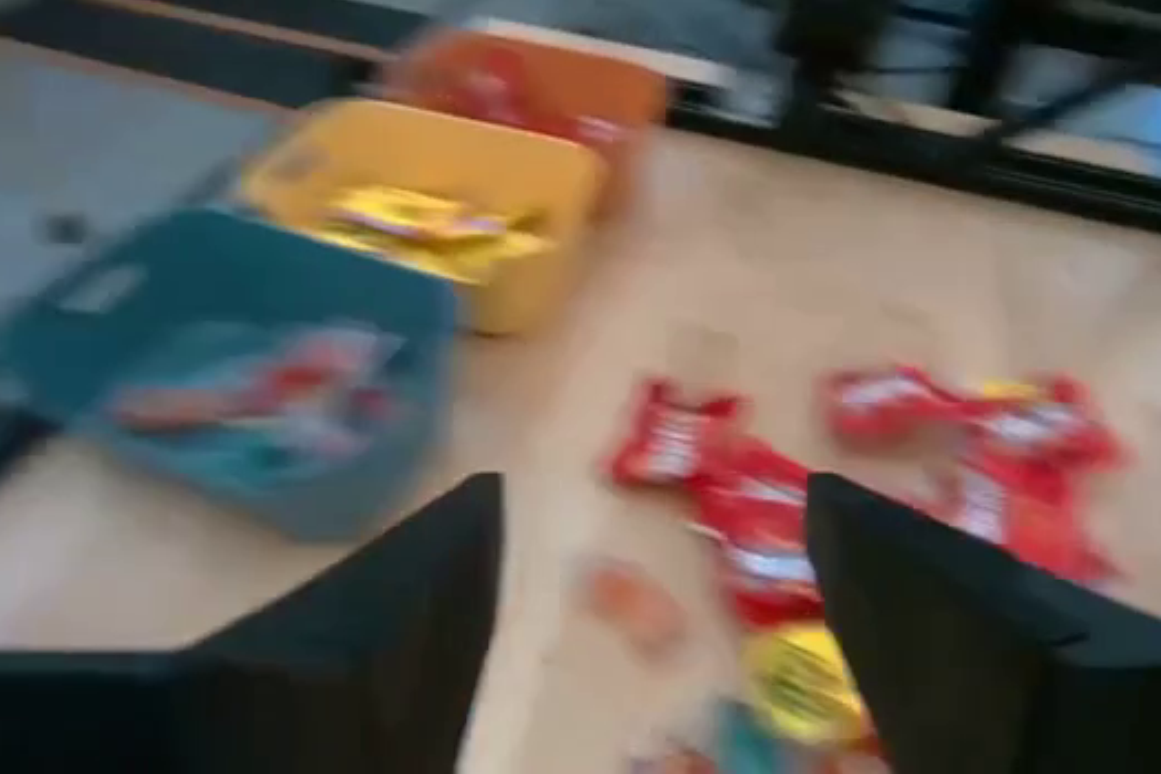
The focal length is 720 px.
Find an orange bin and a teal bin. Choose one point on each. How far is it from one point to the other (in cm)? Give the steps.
Orange bin: pixel (598, 87), depth ≈ 62.7 cm
Teal bin: pixel (193, 297), depth ≈ 43.1 cm
Difference in the image plane ≈ 32.1 cm
Depth difference = 62.7 - 43.1 = 19.6 cm
Straight-line distance = sqrt(difference in the image plane^2 + depth difference^2) = sqrt(32.1^2 + 19.6^2) = 37.6 cm
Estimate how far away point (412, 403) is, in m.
0.34
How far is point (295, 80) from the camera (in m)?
2.64
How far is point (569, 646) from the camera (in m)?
0.33
